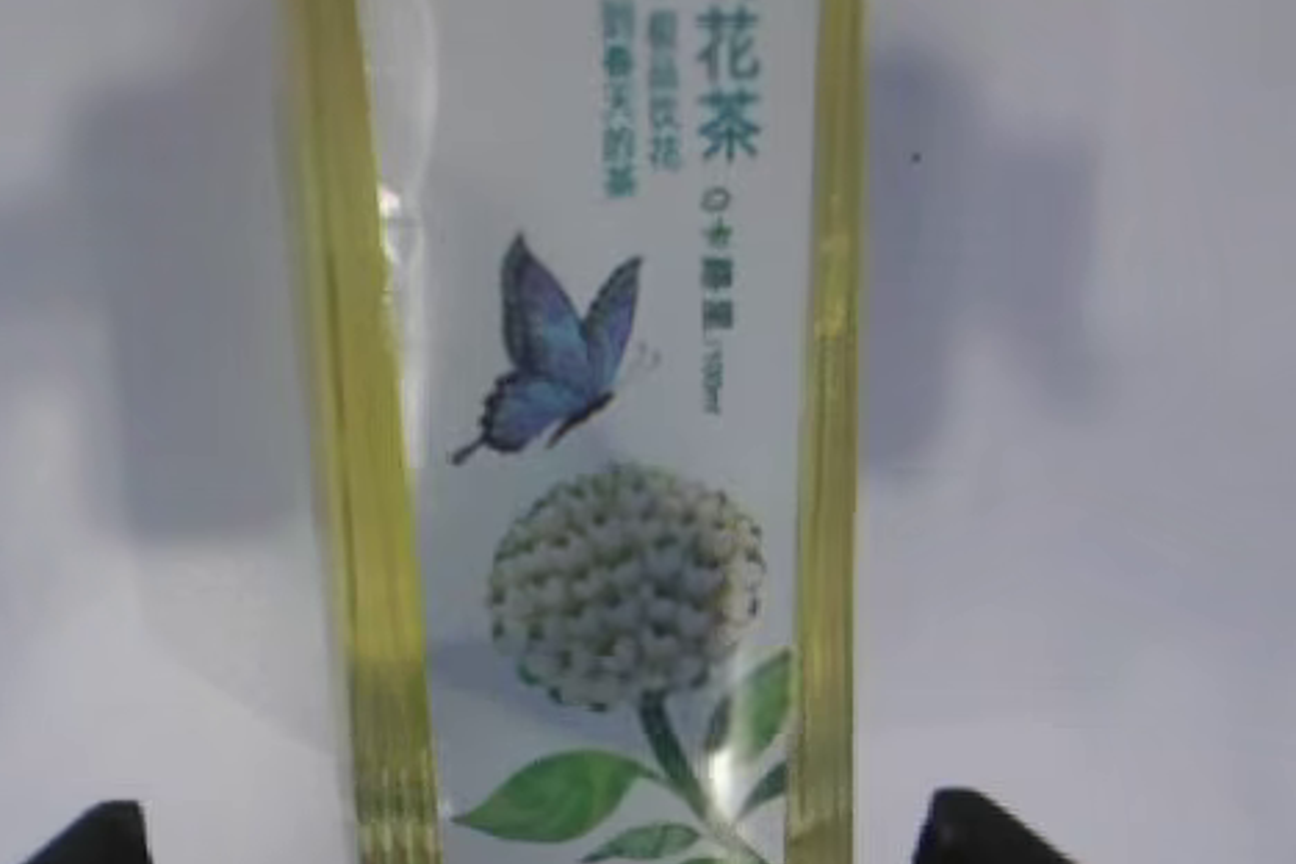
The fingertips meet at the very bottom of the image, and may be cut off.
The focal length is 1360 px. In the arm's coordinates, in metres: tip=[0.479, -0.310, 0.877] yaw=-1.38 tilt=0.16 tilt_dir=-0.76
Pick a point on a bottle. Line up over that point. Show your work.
Bottle: pixel (577, 156)
Spot straight below the gripper: (500, 732)
Error right in the image ≈ 0.008 m
Error up in the image ≈ 0.057 m
Image right, in the arm's axes = (cos(yaw), sin(yaw)) = (cos(-1.38), sin(-1.38)) = (0.190, -0.982)
Image up, in the arm's axes = (-sin(yaw), cos(yaw)) = (0.982, 0.190)
Move = error right · image right + error up · image up = 0.008 · (0.190, -0.982) + 0.057 · (0.982, 0.190) = (0.057, 0.003) m
New position = tip + move = (0.479, -0.310) + (0.057, 0.003) = (0.536, -0.307) m
Distance to move = √(0.057² + 0.003²) = 0.057 m
Lined up to begin with (within 0.02 m)? 0.057 ≥ 0.02, so no
